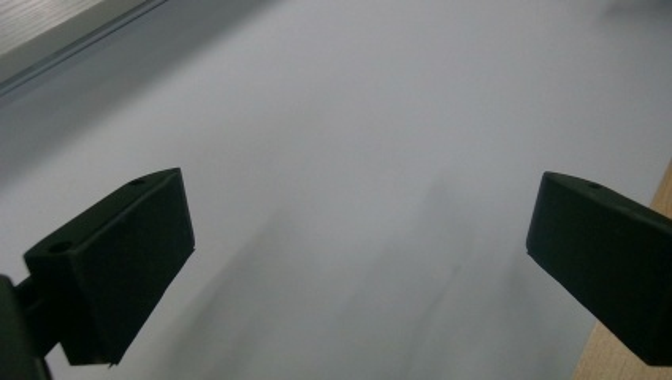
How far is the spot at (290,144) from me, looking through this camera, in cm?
14.4 centimetres
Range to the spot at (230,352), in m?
0.106 metres
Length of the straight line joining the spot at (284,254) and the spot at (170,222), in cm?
4.7 centimetres
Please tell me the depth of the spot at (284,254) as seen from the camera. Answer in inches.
4.8 inches
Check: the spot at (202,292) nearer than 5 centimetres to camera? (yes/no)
No
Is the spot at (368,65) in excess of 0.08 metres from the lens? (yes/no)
Yes
